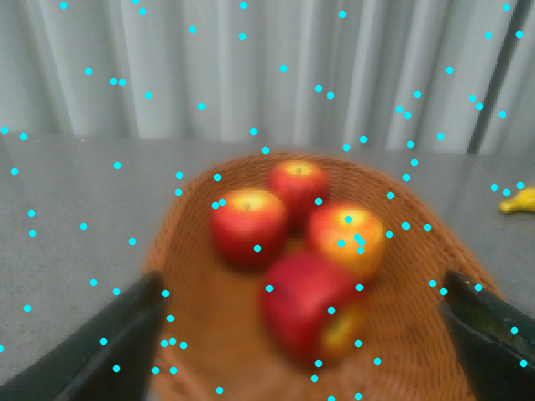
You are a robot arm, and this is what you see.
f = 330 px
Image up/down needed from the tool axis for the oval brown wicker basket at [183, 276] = down
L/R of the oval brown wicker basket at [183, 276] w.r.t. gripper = left
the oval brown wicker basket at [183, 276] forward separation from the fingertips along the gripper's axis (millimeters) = 120
